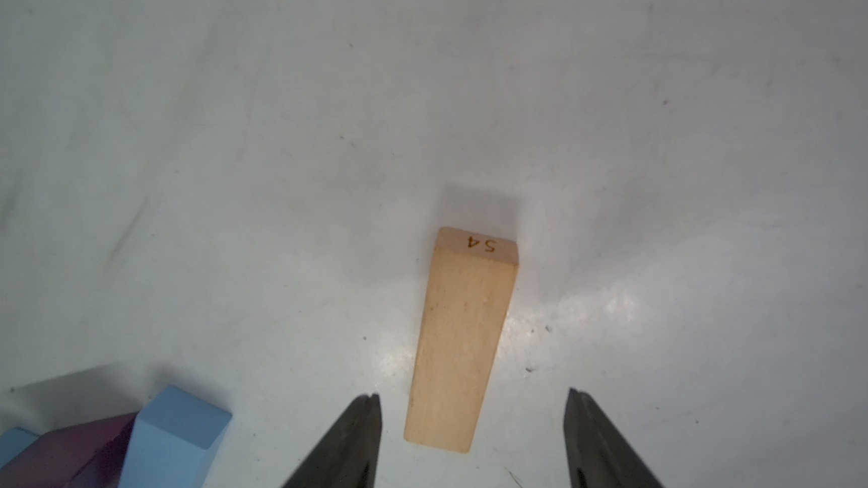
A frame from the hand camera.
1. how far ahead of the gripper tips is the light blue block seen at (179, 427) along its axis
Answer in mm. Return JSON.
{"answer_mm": 21}
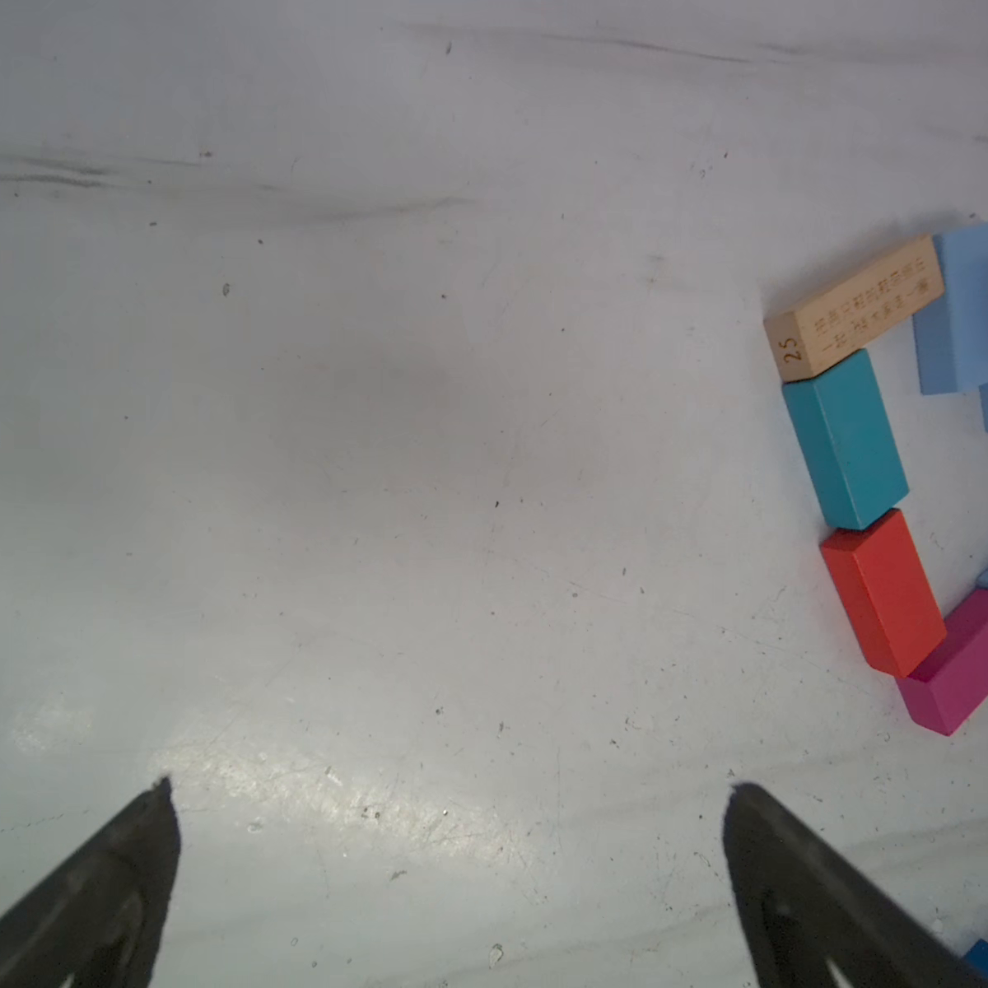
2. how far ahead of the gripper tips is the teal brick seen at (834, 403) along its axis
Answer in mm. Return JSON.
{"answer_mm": 136}
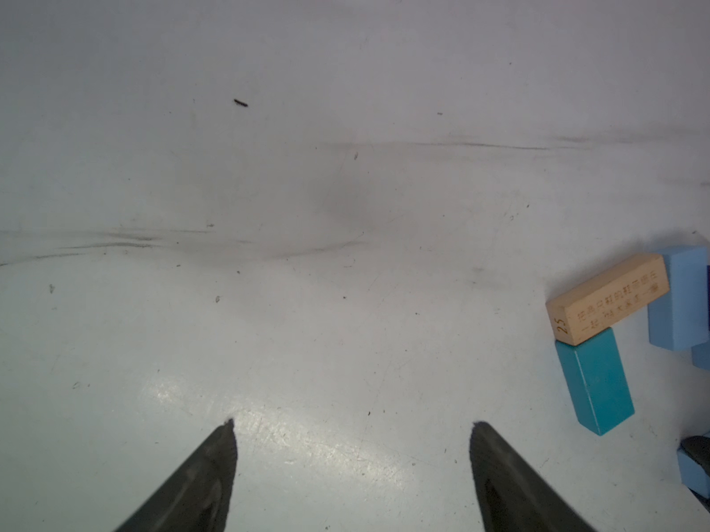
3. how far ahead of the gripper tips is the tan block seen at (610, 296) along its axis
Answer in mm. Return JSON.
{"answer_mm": 89}
